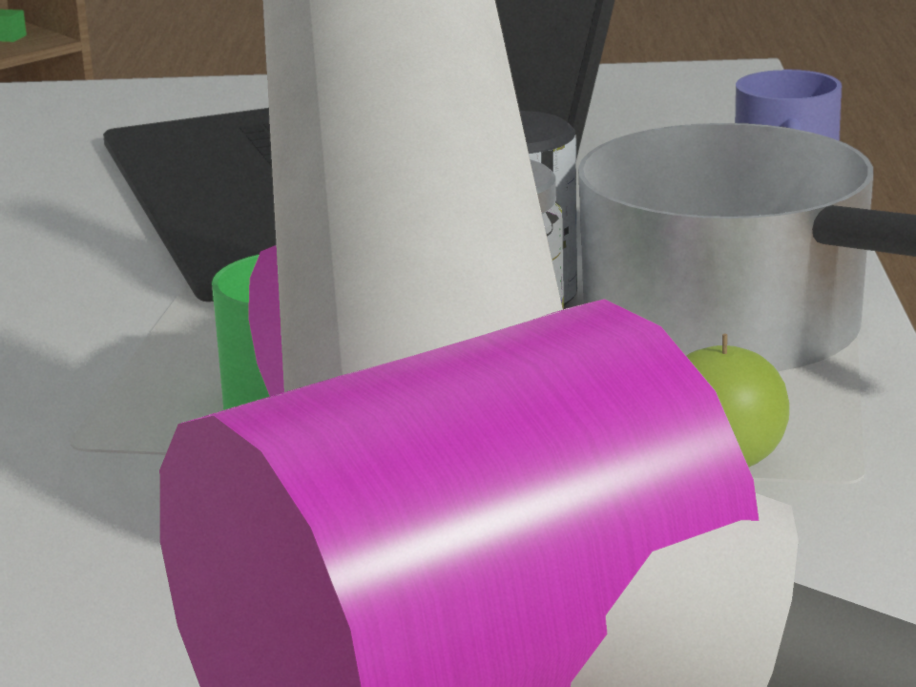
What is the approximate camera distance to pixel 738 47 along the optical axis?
4.12m

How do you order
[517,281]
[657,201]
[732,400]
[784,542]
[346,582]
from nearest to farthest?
[346,582], [784,542], [517,281], [732,400], [657,201]

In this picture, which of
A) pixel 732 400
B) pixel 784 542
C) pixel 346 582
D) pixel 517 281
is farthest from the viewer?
pixel 732 400

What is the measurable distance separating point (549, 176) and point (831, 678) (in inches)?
22.48

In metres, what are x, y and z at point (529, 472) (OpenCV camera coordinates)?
(0.015, 0.028, 0.425)

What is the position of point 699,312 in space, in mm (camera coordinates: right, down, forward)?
(135, -17, 1105)

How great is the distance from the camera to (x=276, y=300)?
88.6cm

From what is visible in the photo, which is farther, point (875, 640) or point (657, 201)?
point (657, 201)

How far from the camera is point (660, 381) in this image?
45.1cm

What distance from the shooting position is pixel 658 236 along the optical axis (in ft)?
3.60

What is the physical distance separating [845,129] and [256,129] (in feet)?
7.38

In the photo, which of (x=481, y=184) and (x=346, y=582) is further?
(x=481, y=184)

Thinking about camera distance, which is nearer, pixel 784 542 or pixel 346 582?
pixel 346 582

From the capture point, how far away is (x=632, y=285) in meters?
1.12

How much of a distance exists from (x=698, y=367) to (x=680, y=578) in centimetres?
56.3

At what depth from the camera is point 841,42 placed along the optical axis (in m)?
4.12

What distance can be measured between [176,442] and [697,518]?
119mm

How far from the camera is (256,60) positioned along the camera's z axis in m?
4.15

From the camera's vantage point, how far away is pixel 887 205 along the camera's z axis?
3225 mm

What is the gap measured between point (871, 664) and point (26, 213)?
3.451 feet

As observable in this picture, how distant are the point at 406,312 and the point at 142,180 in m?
0.98

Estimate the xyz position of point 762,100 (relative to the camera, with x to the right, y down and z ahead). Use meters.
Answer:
(0.199, -0.159, 1.297)

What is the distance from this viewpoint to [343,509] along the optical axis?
1.330 feet
